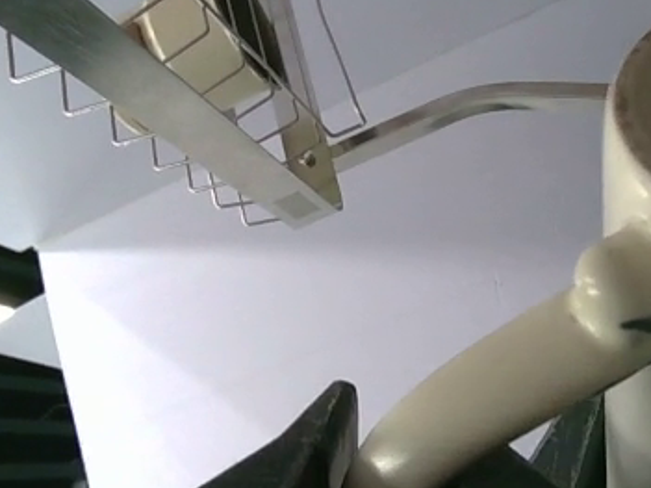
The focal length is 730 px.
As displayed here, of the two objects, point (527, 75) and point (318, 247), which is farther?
point (318, 247)

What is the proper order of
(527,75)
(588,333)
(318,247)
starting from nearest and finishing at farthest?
(588,333), (527,75), (318,247)

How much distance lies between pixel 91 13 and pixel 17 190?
77.1 cm

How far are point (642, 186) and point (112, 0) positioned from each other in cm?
77.2

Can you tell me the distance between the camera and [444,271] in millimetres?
863

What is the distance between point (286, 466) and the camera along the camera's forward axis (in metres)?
0.09

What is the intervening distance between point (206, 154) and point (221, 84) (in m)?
0.06

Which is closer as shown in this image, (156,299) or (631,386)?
(631,386)

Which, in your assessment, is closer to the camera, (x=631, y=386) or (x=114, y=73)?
(x=631, y=386)

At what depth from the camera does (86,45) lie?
0.928 ft

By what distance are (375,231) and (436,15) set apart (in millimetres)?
262

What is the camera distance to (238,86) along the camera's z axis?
0.41 metres

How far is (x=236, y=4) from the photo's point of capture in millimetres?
404

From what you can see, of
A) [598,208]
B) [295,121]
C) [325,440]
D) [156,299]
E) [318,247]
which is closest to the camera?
[325,440]

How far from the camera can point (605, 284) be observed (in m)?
0.08

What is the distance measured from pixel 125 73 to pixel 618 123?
237 mm

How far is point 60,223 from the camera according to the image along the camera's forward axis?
1080mm

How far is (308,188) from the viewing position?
1.348ft

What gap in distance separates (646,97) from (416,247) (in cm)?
78.7

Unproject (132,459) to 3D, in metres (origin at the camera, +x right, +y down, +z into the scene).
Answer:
(-0.251, 0.284, 0.979)

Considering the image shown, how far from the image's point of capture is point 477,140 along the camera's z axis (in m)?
0.88

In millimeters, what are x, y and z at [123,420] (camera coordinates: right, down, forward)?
(-266, 236, 999)

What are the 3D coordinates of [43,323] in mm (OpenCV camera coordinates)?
(-411, 121, 1136)
